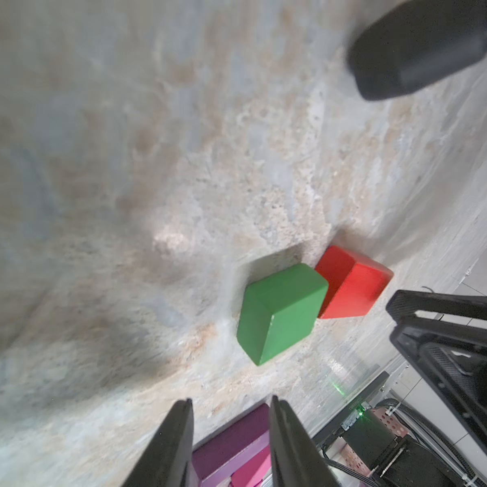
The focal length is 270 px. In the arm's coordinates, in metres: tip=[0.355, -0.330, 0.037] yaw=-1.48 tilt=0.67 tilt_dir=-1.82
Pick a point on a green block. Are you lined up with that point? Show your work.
Green block: at (279, 313)
Spot straight below the gripper: (202, 362)
Offset right in the image ≈ 0.022 m
Offset up in the image ≈ 0.027 m
Image right, in the arm's axes = (cos(yaw), sin(yaw)) = (cos(-1.48), sin(-1.48)) = (0.091, -0.996)
Image up, in the arm's axes = (-sin(yaw), cos(yaw)) = (0.996, 0.091)
Move = offset right × image right + offset up × image up = 0.022 × (0.091, -0.996) + 0.027 × (0.996, 0.091) = (0.029, -0.019) m
Goal = tip + move = (0.355, -0.330) + (0.029, -0.019) = (0.384, -0.349) m
Length of the move = √(0.029² + (-0.019)²) = 0.035 m
Lined up (within 0.02 m)? 0.035 ≥ 0.02, so no
